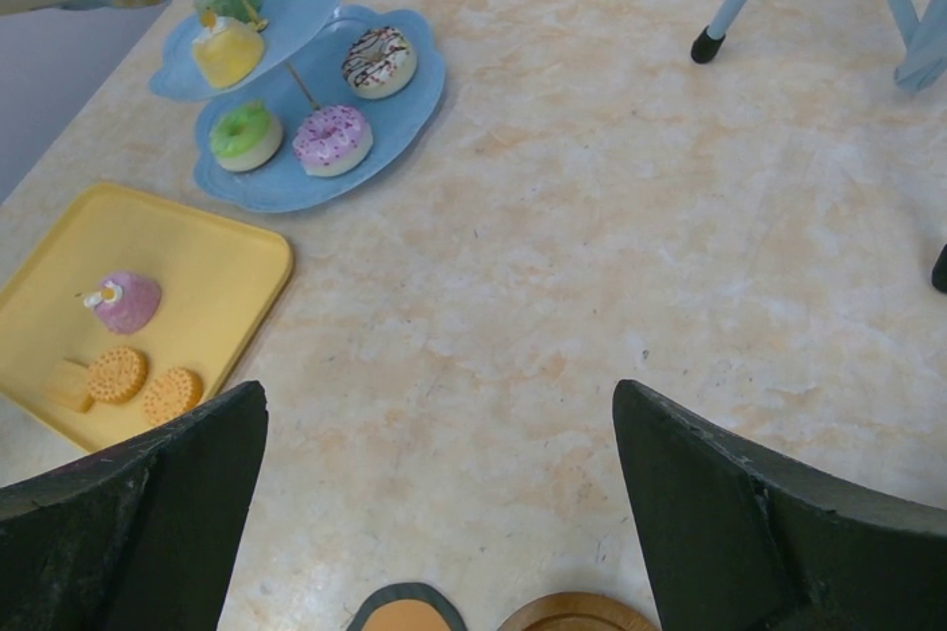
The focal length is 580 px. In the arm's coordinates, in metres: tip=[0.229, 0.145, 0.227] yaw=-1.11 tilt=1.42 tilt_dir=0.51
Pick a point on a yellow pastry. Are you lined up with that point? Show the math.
Yellow pastry: pixel (116, 378)
Spot straight below the gripper: (557, 541)
Gap right in the picture: about -0.338 m
Gap up in the picture: about 0.136 m
Picture right, in the arm's axes = (cos(yaw), sin(yaw)) = (cos(-1.11), sin(-1.11)) = (0.445, -0.896)
Picture up, in the arm's axes = (-sin(yaw), cos(yaw)) = (0.896, 0.445)
Move = gap right * picture right + gap up * picture up = -0.338 * (0.445, -0.896) + 0.136 * (0.896, 0.445) = (-0.029, 0.363) m
New position = tip + move = (0.229, 0.145) + (-0.029, 0.363) = (0.200, 0.508) m
Length of the move = sqrt((-0.029)^2 + 0.363^2) = 0.364 m
Lined up (within 0.02 m)? 0.364 >= 0.02, so no
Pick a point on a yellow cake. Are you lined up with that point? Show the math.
Yellow cake: pixel (226, 45)
Spot straight below the gripper: (557, 541)
Gap right in the picture: about -0.197 m
Gap up in the picture: about 0.339 m
Picture right, in the arm's axes = (cos(yaw), sin(yaw)) = (cos(-1.11), sin(-1.11)) = (0.445, -0.896)
Picture up, in the arm's axes = (-sin(yaw), cos(yaw)) = (0.896, 0.445)
Move = gap right * picture right + gap up * picture up = -0.197 * (0.445, -0.896) + 0.339 * (0.896, 0.445) = (0.216, 0.327) m
New position = tip + move = (0.229, 0.145) + (0.216, 0.327) = (0.445, 0.472) m
Length of the move = sqrt(0.216^2 + 0.327^2) = 0.392 m
Lined up (within 0.02 m)? 0.392 >= 0.02, so no
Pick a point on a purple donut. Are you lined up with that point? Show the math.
Purple donut: pixel (330, 133)
Spot straight below the gripper: (557, 541)
Gap right in the picture: about -0.156 m
Gap up in the picture: about 0.329 m
Picture right, in the arm's axes = (cos(yaw), sin(yaw)) = (cos(-1.11), sin(-1.11)) = (0.445, -0.896)
Picture up, in the arm's axes = (-sin(yaw), cos(yaw)) = (0.896, 0.445)
Move = gap right * picture right + gap up * picture up = -0.156 * (0.445, -0.896) + 0.329 * (0.896, 0.445) = (0.225, 0.286) m
New position = tip + move = (0.229, 0.145) + (0.225, 0.286) = (0.454, 0.431) m
Length of the move = sqrt(0.225^2 + 0.286^2) = 0.364 m
Lined up (within 0.02 m)? 0.364 >= 0.02, so no
